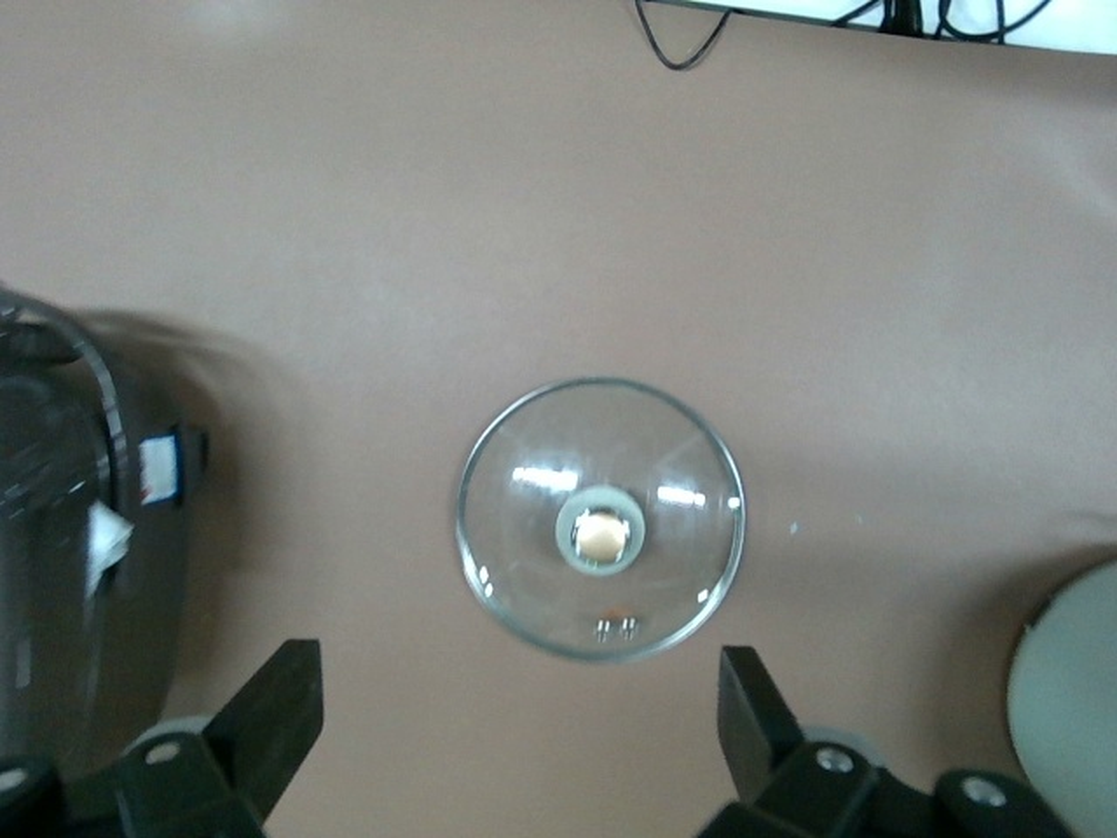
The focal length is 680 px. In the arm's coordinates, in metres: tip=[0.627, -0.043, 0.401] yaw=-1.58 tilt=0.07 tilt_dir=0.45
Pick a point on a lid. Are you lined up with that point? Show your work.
Lid: at (603, 496)
Where the gripper would land: (568, 489)
Error right in the image ≈ 0.028 m
Error up in the image ≈ -0.003 m
Image right, in the arm's axes = (cos(yaw), sin(yaw)) = (cos(-1.58), sin(-1.58)) = (-0.009, -1.000)
Image up, in the arm's axes = (-sin(yaw), cos(yaw)) = (1.000, -0.009)
Move = error right * image right + error up * image up = 0.028 * (-0.009, -1.000) + (-0.003) * (1.000, -0.009) = (-0.003, -0.028) m
New position = tip + move = (0.627, -0.043) + (-0.003, -0.028) = (0.624, -0.071) m
Distance to move = sqrt((-0.003)^2 + (-0.028)^2) = 0.028 m
Lined up (within 0.02 m)? 0.028 >= 0.02, so no
